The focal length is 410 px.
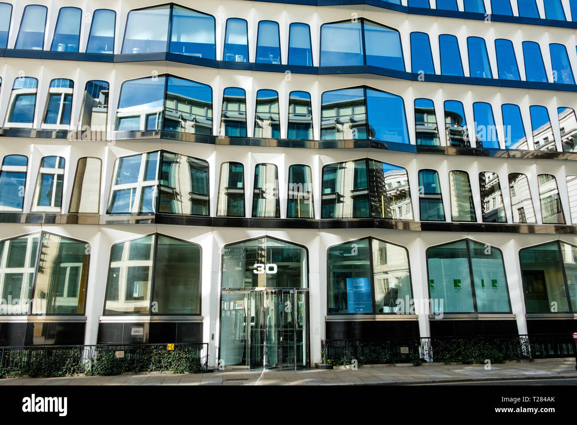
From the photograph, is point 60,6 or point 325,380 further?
point 60,6

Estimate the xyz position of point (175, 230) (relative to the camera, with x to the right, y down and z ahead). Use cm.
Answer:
(-472, 74, 1720)

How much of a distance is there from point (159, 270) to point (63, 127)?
7.60 m

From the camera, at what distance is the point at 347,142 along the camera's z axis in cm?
1852

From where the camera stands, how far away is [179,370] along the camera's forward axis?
14945 millimetres

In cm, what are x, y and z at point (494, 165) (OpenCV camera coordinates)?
(1026, -233, 2042)

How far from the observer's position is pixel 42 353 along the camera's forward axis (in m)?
14.7

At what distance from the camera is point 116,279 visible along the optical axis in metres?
16.6

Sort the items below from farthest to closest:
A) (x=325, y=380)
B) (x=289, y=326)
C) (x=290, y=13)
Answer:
(x=290, y=13) > (x=289, y=326) > (x=325, y=380)

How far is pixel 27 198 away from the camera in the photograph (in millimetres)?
16969

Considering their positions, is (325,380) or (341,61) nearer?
(325,380)

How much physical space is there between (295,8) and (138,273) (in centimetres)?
1432

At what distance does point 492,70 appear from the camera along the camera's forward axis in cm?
2134

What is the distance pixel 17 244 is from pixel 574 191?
25.8 metres

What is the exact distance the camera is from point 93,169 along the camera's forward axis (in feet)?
58.0

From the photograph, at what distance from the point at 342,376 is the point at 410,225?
25.0 ft

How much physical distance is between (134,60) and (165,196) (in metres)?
6.19

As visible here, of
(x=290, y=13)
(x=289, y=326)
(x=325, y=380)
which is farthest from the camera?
(x=290, y=13)

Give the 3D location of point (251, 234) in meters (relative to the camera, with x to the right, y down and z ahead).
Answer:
(-1.60, 0.93, 17.72)

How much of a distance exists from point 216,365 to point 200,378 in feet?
7.15

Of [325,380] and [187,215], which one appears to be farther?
[187,215]

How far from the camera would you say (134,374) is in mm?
14742

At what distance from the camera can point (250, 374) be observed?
585 inches
